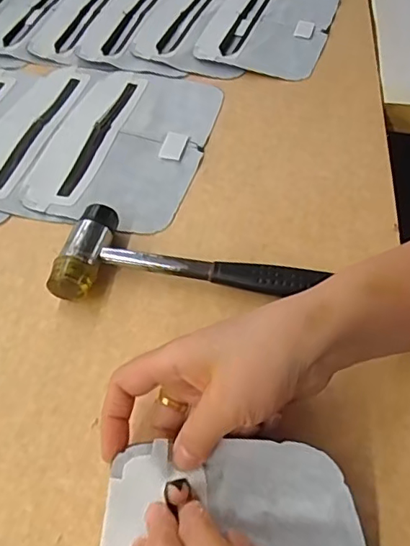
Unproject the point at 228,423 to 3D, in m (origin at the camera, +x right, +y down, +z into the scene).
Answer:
(0.012, 0.070, 0.266)

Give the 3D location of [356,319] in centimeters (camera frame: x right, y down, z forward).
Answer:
(7.7, 2.2, 27.1)

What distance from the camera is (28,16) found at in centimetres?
58.1

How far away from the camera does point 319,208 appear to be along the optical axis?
409mm

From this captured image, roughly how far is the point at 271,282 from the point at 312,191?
0.105 m

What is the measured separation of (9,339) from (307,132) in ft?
0.974

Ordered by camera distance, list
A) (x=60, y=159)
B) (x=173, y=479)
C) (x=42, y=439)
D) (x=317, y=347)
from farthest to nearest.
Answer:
1. (x=60, y=159)
2. (x=42, y=439)
3. (x=173, y=479)
4. (x=317, y=347)

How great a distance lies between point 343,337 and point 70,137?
313 mm

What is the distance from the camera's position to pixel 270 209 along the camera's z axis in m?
0.413

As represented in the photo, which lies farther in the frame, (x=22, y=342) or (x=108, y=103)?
(x=108, y=103)

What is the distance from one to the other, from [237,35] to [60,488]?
1.501 feet

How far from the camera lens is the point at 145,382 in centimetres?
29.7

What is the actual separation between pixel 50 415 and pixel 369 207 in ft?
0.867

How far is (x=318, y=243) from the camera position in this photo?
1.281ft

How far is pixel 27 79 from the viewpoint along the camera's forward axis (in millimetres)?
524

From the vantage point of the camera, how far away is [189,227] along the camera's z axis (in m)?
0.410

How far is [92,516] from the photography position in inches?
11.95

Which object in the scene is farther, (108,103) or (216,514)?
(108,103)

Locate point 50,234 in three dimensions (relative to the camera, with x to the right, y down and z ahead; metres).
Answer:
(-0.116, -0.031, 0.410)

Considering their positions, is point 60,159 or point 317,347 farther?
point 60,159

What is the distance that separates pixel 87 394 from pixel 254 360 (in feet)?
0.414

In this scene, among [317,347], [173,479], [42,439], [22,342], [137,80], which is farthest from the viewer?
[137,80]

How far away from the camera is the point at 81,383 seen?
346mm
